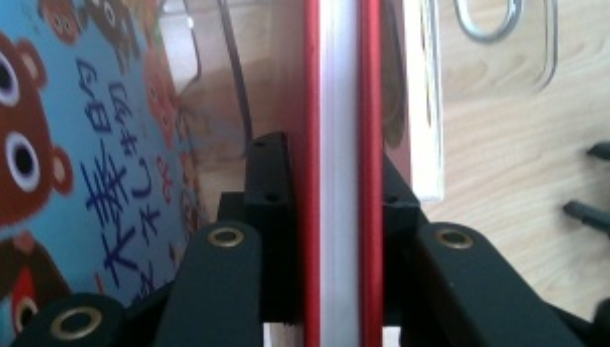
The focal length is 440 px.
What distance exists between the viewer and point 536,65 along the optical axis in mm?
436

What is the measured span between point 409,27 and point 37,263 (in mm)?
180

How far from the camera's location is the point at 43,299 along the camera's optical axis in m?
0.087

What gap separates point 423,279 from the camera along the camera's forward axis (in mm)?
73

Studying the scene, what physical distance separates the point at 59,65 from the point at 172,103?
5.47 inches

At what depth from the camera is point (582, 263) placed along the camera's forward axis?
1.546 feet

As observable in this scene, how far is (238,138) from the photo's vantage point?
0.999 ft

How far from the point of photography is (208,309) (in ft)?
0.190

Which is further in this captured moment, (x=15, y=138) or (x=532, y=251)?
(x=532, y=251)

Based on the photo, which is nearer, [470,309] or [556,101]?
[470,309]

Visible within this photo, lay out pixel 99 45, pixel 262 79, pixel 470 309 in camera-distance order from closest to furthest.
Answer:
pixel 470 309
pixel 99 45
pixel 262 79

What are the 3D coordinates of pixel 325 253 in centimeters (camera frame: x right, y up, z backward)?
(0.3, -1.3, -7.3)

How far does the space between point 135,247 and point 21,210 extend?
0.063 meters

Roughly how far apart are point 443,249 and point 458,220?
341 mm

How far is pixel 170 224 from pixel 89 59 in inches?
3.31

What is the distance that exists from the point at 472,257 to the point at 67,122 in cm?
10.3

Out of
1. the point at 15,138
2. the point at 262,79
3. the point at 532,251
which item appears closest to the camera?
the point at 15,138

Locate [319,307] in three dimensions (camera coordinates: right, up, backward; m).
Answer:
(0.002, -0.022, -0.072)

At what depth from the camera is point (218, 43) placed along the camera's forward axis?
0.296 meters

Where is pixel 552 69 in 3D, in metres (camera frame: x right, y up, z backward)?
(0.123, 0.052, -0.226)

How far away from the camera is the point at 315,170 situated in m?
0.073

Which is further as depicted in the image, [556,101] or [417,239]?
[556,101]

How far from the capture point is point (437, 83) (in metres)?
0.211
